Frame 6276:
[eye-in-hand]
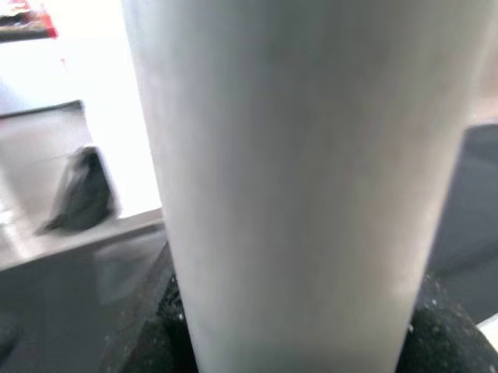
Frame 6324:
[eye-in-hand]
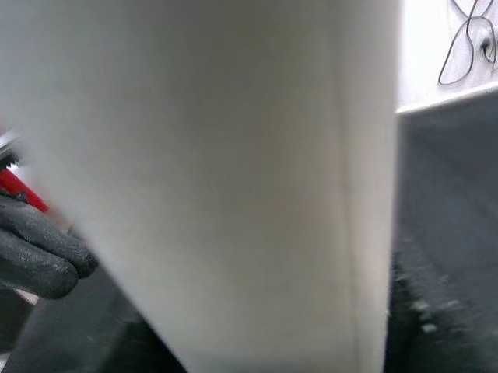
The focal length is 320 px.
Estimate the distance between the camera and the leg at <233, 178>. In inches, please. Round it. 2
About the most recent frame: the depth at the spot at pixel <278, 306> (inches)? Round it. 2
